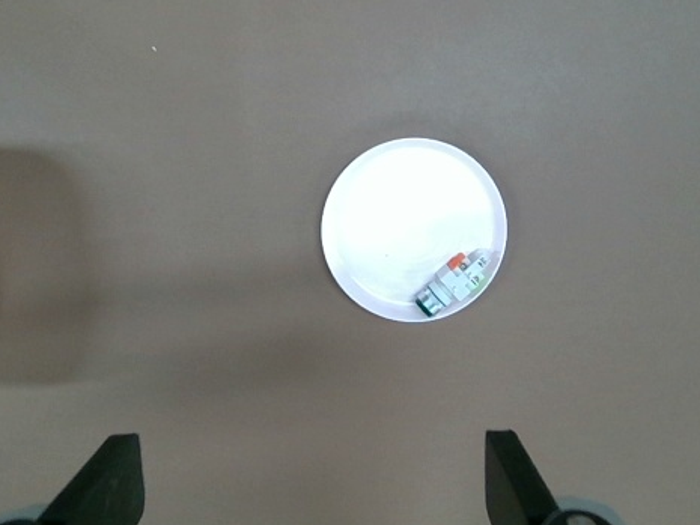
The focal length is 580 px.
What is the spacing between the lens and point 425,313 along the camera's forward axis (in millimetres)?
595

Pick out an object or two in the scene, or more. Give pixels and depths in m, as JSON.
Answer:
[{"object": "white plate", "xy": [387, 206], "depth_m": 0.589}]

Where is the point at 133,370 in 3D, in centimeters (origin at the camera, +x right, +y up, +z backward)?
(-23.2, -11.6, -63.1)

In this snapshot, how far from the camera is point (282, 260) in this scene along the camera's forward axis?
0.606 metres

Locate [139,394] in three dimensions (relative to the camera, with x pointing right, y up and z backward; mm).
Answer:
(-227, -142, -635)

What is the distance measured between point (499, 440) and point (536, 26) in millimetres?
508

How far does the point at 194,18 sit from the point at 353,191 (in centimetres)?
23.4

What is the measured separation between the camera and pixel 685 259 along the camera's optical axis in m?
0.591

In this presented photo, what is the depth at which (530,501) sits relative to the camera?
0.386 feet

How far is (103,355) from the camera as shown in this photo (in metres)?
0.629

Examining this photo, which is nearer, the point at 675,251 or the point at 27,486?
the point at 675,251

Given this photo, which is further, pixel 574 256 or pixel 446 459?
pixel 446 459

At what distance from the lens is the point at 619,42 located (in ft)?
1.829

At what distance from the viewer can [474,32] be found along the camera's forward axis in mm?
561

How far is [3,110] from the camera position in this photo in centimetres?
58.9

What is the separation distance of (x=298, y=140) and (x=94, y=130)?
211mm

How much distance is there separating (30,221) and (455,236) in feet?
1.451

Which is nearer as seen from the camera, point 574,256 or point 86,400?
point 574,256
